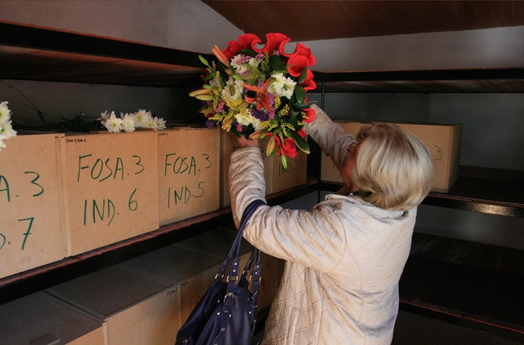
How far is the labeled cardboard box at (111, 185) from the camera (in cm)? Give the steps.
Edge pixels: (108, 133), (108, 245)
True span: about 31.1 cm
Span in the image = 245 - 133 = 112 px
Focal length: about 400 px
Distance = focal length * true span / span in the image = 400 * 31.1 / 112 = 111.1 cm
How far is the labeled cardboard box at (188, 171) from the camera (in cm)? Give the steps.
Edge pixels: (188, 128), (188, 218)
True span: about 31.4 cm
Span in the image = 218 - 128 = 90 px
Distance = focal length * true span / span in the image = 400 * 31.4 / 90 = 139.6 cm
